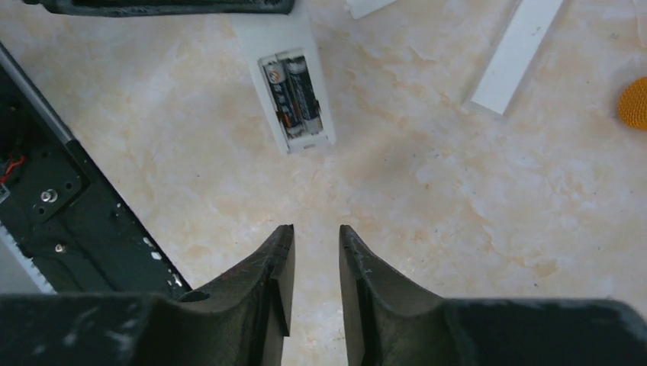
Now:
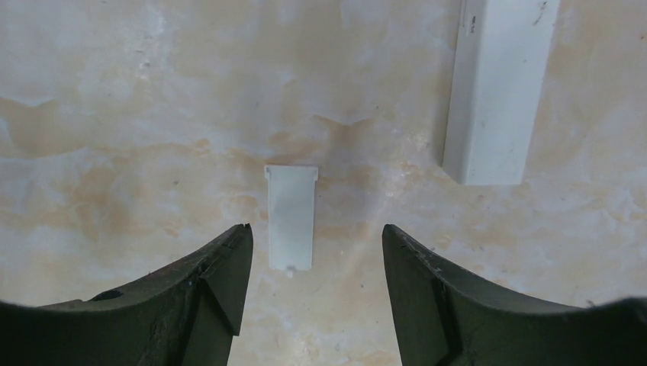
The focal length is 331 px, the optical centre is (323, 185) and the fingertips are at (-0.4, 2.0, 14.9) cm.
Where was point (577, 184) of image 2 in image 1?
[534, 152]
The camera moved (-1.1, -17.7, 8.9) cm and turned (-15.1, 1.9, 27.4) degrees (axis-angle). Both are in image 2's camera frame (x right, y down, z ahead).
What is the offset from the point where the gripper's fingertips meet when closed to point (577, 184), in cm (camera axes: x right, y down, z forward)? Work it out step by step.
In image 1: (534, 152)
Lens distortion: small
Corrected for the turn = (534, 152) rotated by (15.1, -1.9, -27.4) degrees = (477, -38)
Shift in y = -38 - 184 = -222 px
Pixels from centre = -38 - 185 = -223 px
Depth = (focal length × move down - pixels from centre × move ahead) / shift = (331 × (-17.7) - (-223) × 8.9) / (-222) = (-5858.7 - (-1984.7)) / (-222) = -3874 / (-222) = 17.5 cm
Right of the camera ≈ 13.6 cm
Down from the camera ≈ 0.0 cm
From the fingertips = (right, down, depth) - fingertips = (13.6, 0.0, 17.5) - (-0.4, 2.0, 14.9) = (14.0, -2.0, 2.6) cm
Between the fingers? no
